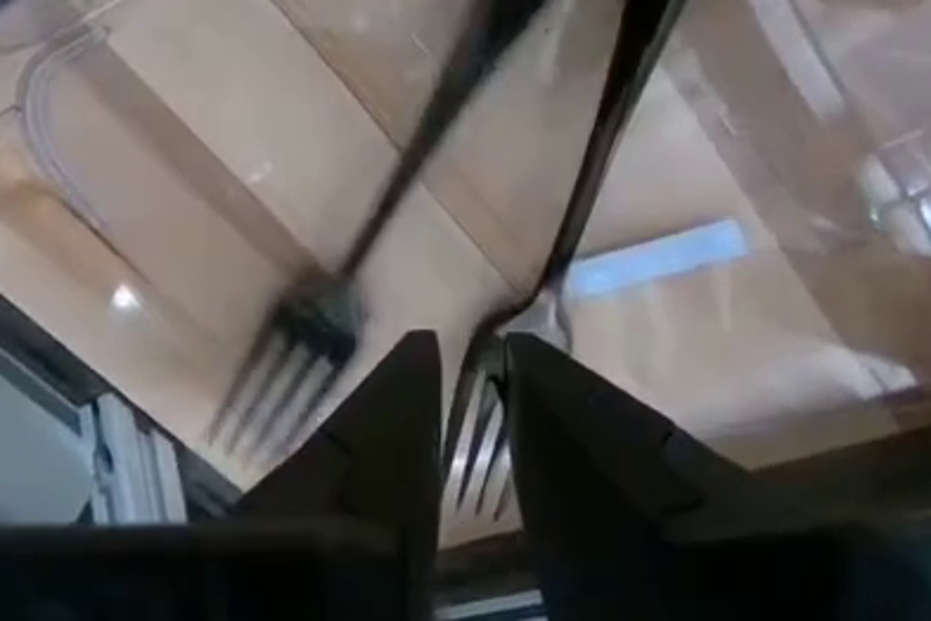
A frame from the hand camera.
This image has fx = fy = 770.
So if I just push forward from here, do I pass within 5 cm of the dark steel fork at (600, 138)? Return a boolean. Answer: true
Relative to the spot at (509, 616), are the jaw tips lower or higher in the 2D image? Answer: The jaw tips are higher in the 2D image.
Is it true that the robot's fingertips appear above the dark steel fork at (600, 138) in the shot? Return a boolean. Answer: False.
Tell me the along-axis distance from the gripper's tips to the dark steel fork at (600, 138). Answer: For the fingertips to be even with the dark steel fork at (600, 138), the arm must advance 46 mm.
